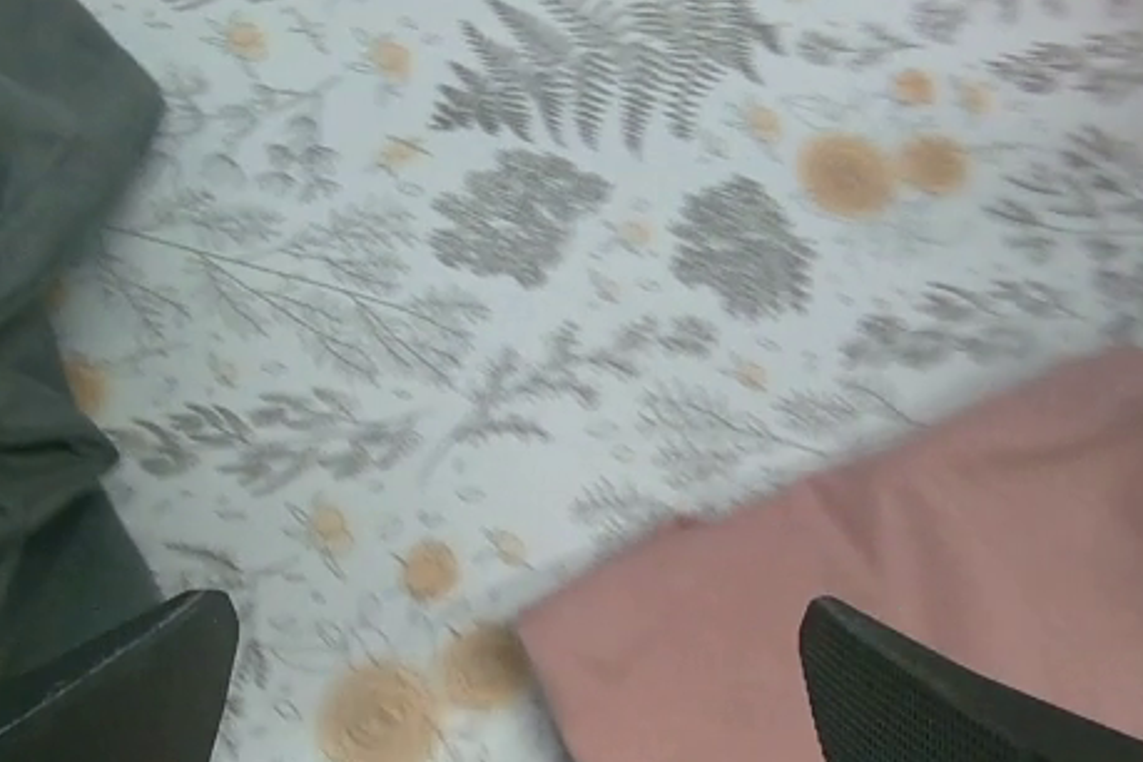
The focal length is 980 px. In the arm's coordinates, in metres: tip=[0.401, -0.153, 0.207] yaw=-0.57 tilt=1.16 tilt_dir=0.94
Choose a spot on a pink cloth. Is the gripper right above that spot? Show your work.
Pink cloth: pixel (1039, 539)
Where the gripper would land: (436, 704)
Error right in the image: about 0.217 m
Error up in the image: about 0.060 m
Image right, in the arm's axes = (cos(yaw), sin(yaw)) = (cos(-0.57), sin(-0.57)) = (0.842, -0.540)
Image up, in the arm's axes = (-sin(yaw), cos(yaw)) = (0.540, 0.842)
Move = error right * image right + error up * image up = 0.217 * (0.842, -0.540) + 0.060 * (0.540, 0.842) = (0.215, -0.067) m
Target = tip + move = (0.401, -0.153) + (0.215, -0.067) = (0.616, -0.220) m
Distance to move = sqrt(0.215^2 + (-0.067)^2) = 0.225 m
Lined up (within 0.02 m)? 0.225 >= 0.02, so no
